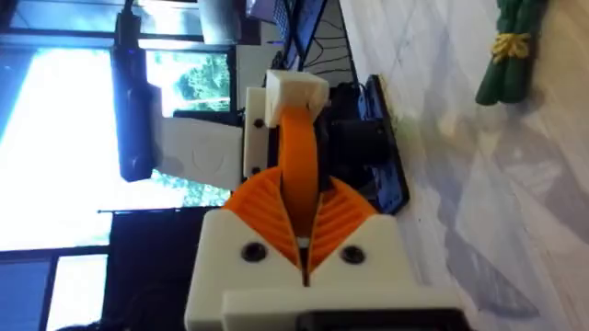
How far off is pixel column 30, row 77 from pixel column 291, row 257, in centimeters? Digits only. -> 380.9
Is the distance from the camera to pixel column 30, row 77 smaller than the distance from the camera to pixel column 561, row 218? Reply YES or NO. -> NO
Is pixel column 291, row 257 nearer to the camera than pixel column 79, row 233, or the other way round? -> pixel column 291, row 257
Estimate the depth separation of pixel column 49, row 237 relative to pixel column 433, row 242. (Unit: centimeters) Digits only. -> 226.1
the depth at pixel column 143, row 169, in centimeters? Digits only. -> 31.2
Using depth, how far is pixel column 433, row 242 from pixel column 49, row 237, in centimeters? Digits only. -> 311.9
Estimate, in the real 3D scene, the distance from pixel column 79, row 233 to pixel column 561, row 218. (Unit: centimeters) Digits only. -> 314.1
